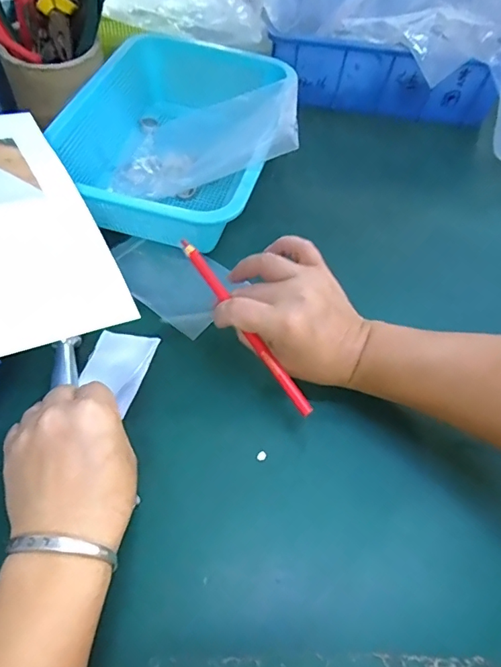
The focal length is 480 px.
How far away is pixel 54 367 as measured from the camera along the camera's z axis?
381 mm

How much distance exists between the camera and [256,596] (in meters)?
0.299

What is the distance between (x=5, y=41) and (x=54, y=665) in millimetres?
471

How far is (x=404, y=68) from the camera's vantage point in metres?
0.551

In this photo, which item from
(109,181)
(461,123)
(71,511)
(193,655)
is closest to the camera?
(71,511)

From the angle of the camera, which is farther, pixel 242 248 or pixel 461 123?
pixel 461 123

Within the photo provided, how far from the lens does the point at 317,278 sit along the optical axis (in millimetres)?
346

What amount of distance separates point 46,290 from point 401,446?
288 mm

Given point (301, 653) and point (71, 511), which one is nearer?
point (71, 511)

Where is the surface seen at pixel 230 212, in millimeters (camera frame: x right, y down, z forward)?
(-17, -103, 404)

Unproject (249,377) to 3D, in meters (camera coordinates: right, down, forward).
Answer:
(-0.001, 0.036, 0.390)

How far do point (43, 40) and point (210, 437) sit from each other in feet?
1.370

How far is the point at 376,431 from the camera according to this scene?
0.370m

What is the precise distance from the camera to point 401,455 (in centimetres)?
36.2

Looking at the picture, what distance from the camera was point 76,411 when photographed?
26.7 cm

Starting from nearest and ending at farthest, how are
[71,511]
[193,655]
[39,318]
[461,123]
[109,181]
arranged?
[71,511] < [193,655] < [39,318] < [109,181] < [461,123]

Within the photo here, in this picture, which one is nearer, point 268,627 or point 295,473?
point 268,627

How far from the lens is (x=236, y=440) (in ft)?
1.163

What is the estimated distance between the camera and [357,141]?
22.82 inches

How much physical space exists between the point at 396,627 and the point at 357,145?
19.59 inches

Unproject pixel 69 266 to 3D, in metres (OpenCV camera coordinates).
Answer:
(-0.132, -0.049, 0.347)

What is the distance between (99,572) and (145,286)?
0.817 feet

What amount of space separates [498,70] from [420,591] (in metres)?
0.534
